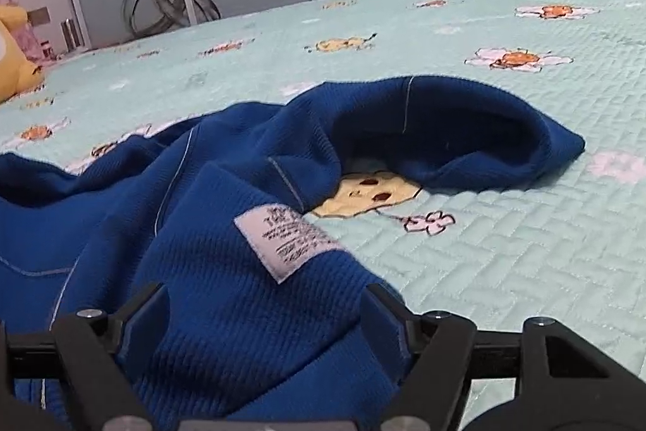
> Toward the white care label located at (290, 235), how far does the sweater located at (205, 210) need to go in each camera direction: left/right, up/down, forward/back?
42 millimetres to the right, 9 millimetres down, 29 millimetres back
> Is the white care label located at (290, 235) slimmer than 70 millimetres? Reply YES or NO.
YES
